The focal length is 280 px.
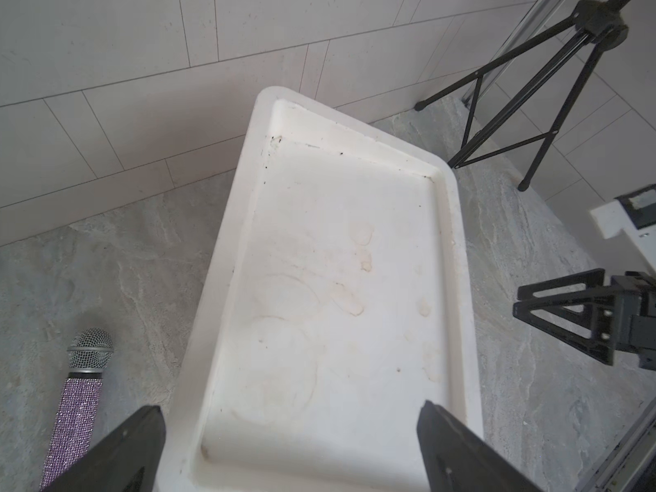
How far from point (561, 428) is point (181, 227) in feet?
2.339

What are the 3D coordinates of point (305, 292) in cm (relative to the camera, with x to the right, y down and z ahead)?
(-1.8, 3.3, 20.5)

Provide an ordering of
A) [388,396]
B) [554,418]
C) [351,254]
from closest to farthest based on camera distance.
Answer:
[388,396] < [351,254] < [554,418]

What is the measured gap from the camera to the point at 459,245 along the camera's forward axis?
0.836 ft

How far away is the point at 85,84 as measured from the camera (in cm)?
27.4

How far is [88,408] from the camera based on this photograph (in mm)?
283

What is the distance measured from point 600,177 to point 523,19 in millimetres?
374

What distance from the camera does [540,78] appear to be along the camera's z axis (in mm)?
466

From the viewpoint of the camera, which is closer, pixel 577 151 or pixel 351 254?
pixel 351 254

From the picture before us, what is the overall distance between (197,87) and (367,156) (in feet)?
0.845

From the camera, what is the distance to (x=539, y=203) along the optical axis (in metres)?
0.712

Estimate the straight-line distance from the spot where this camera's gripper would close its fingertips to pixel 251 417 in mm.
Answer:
91

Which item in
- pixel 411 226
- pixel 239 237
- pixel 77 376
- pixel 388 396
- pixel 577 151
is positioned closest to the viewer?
pixel 239 237

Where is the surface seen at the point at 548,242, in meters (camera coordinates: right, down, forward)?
(0.474, -0.006, 0.670)

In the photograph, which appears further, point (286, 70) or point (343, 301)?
point (286, 70)

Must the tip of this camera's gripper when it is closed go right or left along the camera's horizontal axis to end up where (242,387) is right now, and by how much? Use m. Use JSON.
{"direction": "left", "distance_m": 0.043}

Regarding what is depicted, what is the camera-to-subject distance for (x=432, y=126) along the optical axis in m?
0.719

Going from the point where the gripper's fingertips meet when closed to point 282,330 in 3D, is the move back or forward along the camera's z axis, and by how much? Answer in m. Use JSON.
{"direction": "forward", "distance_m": 0.097}

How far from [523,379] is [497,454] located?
1.850 feet

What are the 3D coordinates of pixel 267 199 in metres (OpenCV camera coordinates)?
(-0.052, -0.036, 0.227)

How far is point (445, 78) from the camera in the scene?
705 mm

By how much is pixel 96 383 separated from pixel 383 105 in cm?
69.7

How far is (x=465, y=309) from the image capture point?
230 mm

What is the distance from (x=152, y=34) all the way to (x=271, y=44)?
15.0 centimetres

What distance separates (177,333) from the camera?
0.371 m

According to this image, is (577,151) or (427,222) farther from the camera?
(577,151)

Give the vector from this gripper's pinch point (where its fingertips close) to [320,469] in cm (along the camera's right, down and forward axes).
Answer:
(0.7, 7.4, 7.1)
